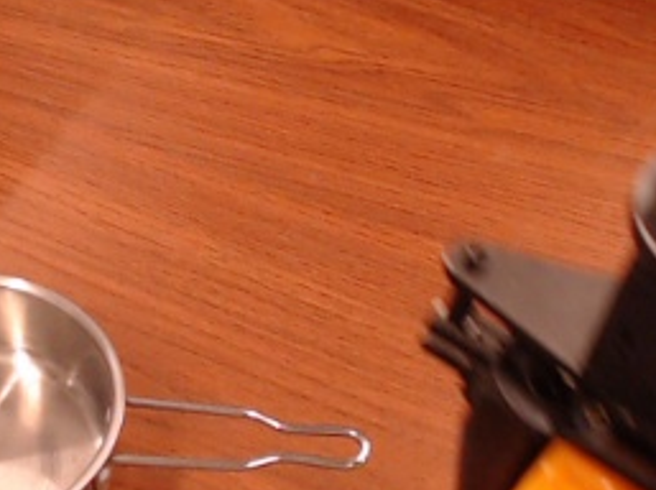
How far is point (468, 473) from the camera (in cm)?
34.3
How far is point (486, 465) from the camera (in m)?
0.337
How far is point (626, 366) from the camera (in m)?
0.298
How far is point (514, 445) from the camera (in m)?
0.327
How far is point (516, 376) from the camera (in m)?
0.322
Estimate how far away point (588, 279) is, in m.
0.323
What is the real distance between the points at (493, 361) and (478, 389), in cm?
0.7
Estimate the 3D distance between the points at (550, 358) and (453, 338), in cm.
2.2
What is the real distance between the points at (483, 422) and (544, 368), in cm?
1.7
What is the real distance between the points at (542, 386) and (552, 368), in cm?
0.6
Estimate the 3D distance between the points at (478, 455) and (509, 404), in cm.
2.0
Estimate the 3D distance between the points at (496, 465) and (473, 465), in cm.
0.7
